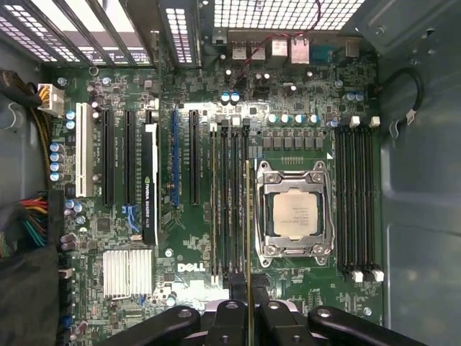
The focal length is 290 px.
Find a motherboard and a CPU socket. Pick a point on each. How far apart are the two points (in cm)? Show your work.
Motherboard: pixel (221, 179), depth: about 27.6 cm
CPU socket: pixel (293, 223), depth: about 27.3 cm
Difference in the image plane: about 8.1 cm
Depth difference = 27.6 - 27.3 = 0.3 cm
Straight-line distance = sqrt(difference in the image plane^2 + depth difference^2) = sqrt(8.1^2 + 0.3^2) = 8.1 cm
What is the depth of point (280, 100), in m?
0.283
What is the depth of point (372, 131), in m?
0.279
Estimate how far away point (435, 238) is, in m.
0.219
